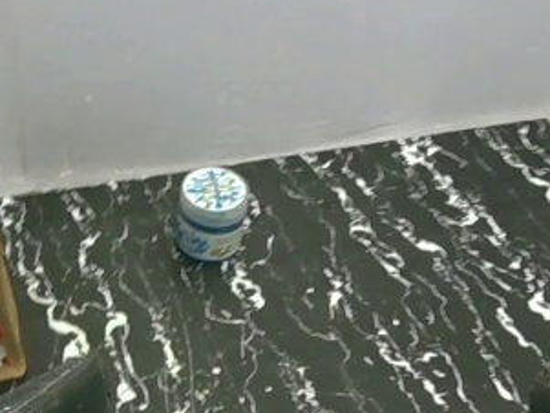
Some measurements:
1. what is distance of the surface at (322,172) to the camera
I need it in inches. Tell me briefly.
Roughly 33.3 inches.
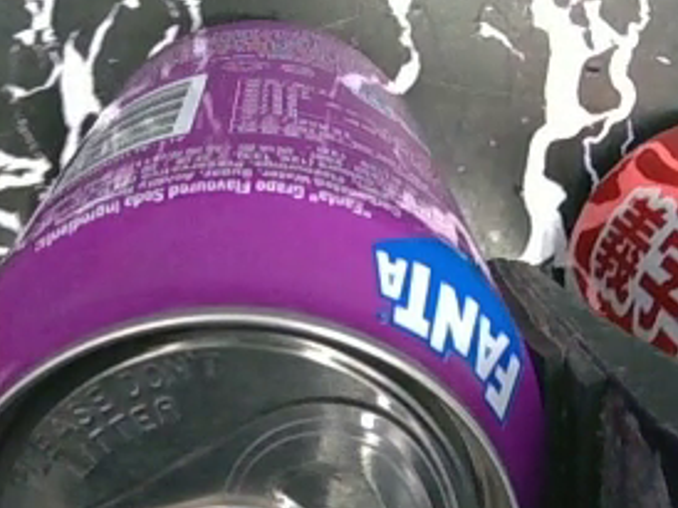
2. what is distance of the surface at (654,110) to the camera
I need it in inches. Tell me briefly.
Roughly 8.2 inches.
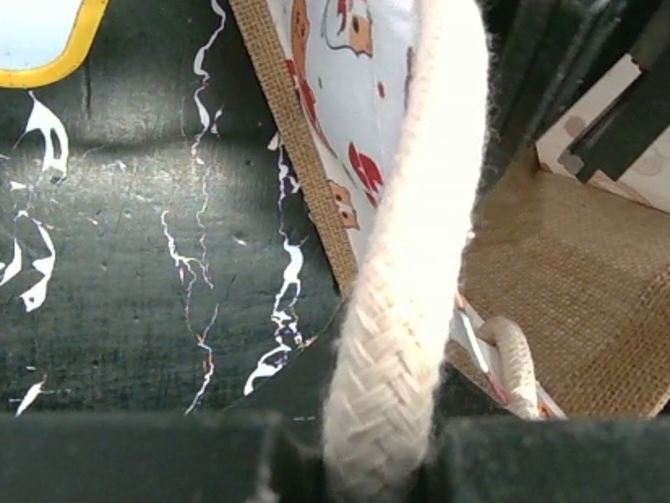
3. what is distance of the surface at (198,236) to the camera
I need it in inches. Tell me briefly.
Roughly 10.5 inches.
